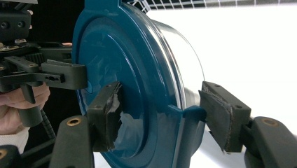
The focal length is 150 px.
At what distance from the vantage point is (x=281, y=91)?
301 millimetres

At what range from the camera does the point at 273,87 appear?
1.020ft

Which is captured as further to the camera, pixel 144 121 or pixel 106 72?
pixel 106 72

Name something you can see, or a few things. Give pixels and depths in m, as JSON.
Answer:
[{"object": "blue-lidded container", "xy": [140, 80], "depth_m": 0.084}]

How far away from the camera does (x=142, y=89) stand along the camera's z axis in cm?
8.4

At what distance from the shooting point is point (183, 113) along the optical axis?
6.9 cm

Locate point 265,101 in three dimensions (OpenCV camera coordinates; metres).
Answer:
(0.237, 0.036, 0.304)

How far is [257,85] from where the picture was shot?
12.94 inches

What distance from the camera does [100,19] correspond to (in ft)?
0.344

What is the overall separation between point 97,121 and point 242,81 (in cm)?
37.1

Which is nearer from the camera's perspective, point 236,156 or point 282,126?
point 282,126

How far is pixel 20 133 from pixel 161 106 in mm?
283

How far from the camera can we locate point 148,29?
0.261 ft

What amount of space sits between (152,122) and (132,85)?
25mm

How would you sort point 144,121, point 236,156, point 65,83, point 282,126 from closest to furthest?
point 282,126
point 144,121
point 65,83
point 236,156

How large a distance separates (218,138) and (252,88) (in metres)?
0.321

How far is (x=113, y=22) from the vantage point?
9.4 cm

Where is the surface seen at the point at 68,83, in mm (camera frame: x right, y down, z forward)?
(-75, 0, 144)
